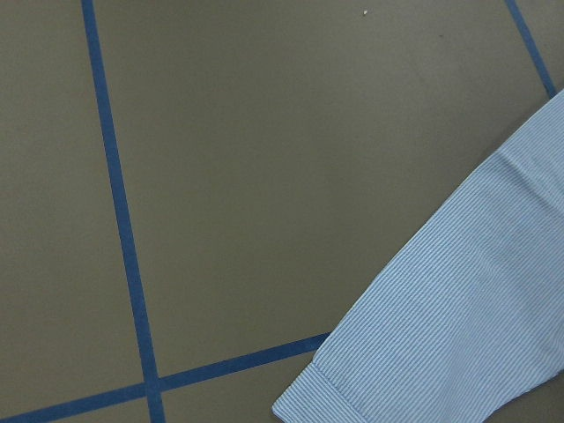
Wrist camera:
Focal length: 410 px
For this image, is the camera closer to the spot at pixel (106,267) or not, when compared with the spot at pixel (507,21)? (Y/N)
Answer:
Y
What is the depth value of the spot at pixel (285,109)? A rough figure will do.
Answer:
35 cm
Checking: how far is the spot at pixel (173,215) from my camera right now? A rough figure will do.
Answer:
32 cm
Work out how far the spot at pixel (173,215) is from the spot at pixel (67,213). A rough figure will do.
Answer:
8 cm
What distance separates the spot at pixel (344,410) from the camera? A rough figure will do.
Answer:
30 cm
